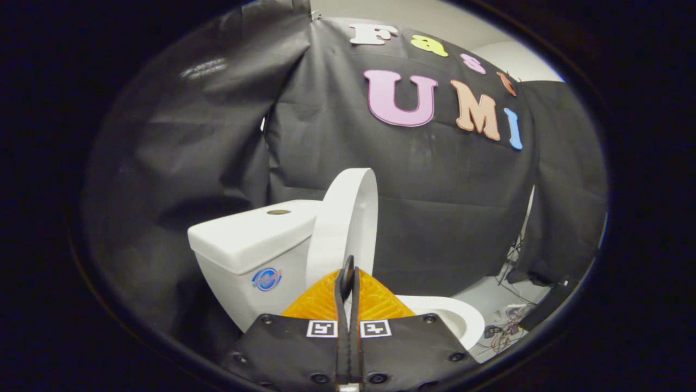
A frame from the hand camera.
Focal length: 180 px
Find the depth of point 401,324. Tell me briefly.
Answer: Estimated at 6 centimetres.
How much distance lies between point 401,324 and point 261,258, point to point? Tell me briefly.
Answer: Looks like 17 centimetres.
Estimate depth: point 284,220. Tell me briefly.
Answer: Somewhere near 25 centimetres.
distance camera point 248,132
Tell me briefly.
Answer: Around 42 centimetres.
